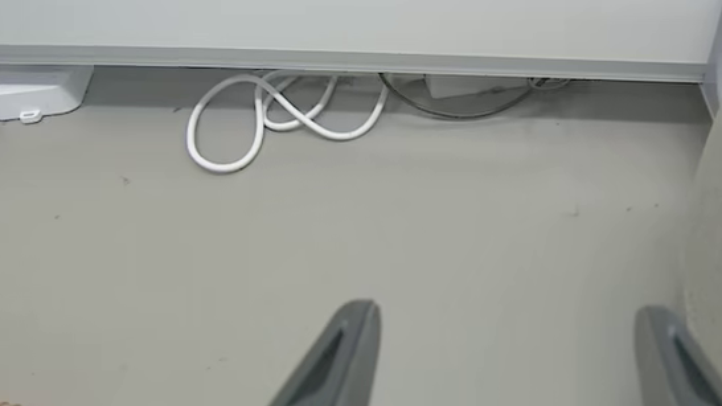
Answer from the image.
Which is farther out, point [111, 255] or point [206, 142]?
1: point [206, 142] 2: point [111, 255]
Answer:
1
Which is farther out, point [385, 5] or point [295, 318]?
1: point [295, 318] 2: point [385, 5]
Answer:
2
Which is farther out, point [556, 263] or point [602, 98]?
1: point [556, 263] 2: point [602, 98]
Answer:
2
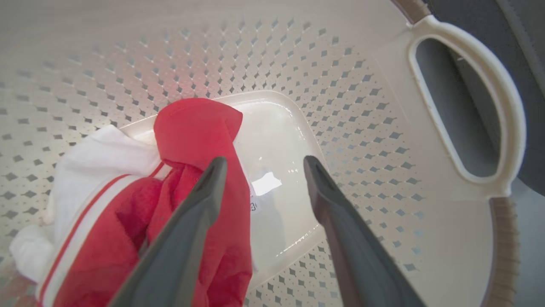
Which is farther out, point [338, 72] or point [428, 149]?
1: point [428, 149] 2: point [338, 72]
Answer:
2
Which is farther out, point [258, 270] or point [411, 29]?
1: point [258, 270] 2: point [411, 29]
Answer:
1
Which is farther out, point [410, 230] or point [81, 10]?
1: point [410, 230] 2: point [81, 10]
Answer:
1
